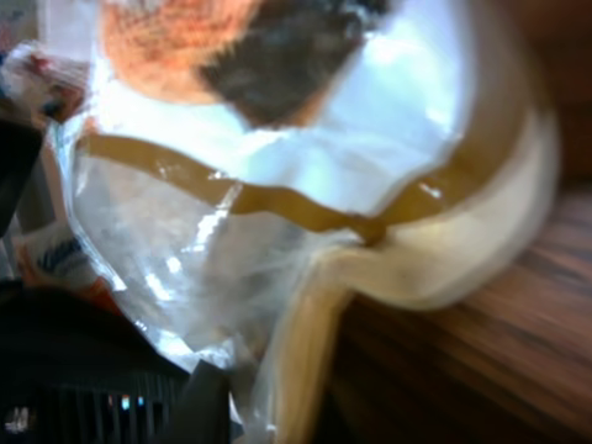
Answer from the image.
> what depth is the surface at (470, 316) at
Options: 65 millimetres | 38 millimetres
65 millimetres
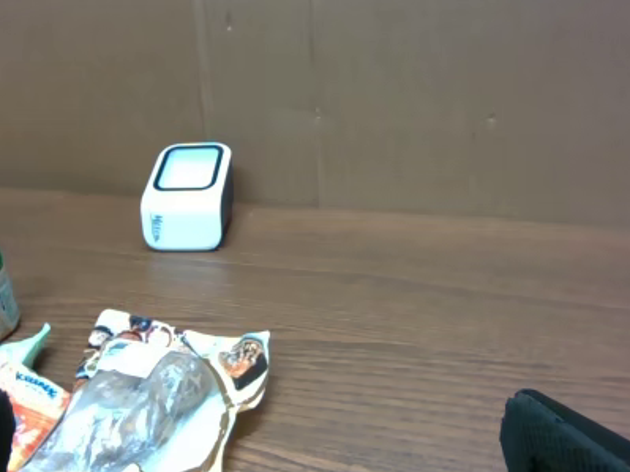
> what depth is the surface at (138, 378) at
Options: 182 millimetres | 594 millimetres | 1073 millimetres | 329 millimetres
329 millimetres
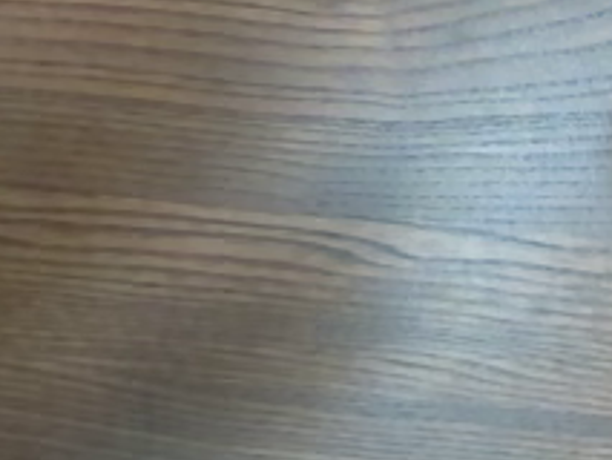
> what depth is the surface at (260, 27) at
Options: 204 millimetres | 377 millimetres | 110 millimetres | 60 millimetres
377 millimetres
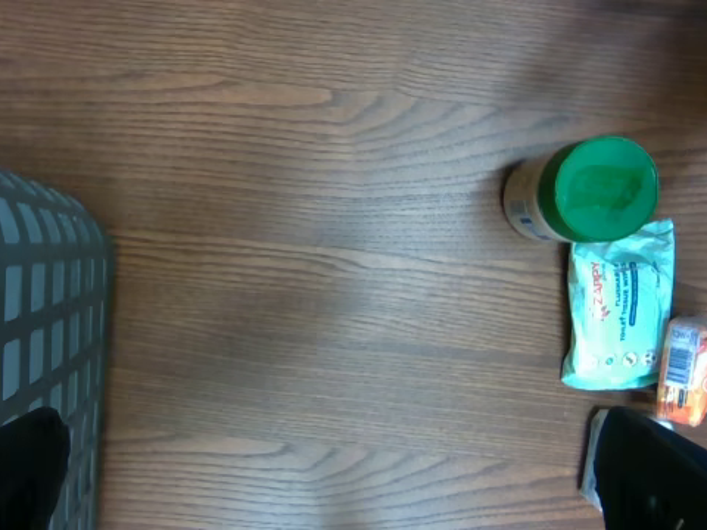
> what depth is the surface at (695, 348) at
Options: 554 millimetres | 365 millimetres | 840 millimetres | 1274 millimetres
365 millimetres
